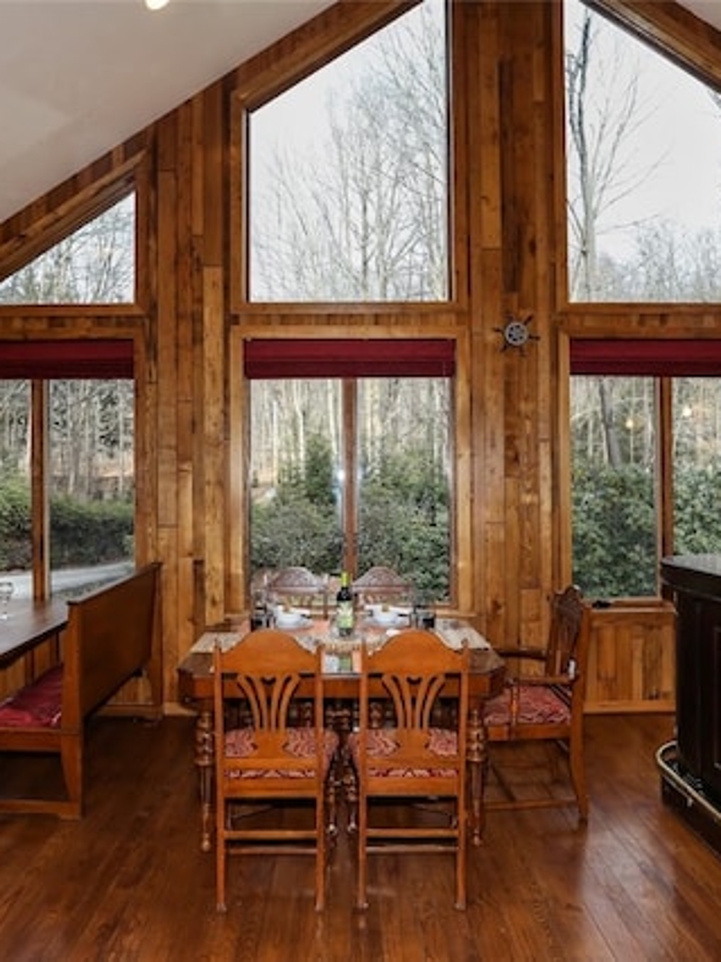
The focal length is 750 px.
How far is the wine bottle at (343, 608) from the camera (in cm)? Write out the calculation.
Opposite edges: (344, 572), (344, 637)
Actual span ~ 30.9 cm
Span in the image = 637 - 572 = 65 px
Depth = focal length * actual span / span in the image = 750 * 30.9 / 65 = 356.5 cm
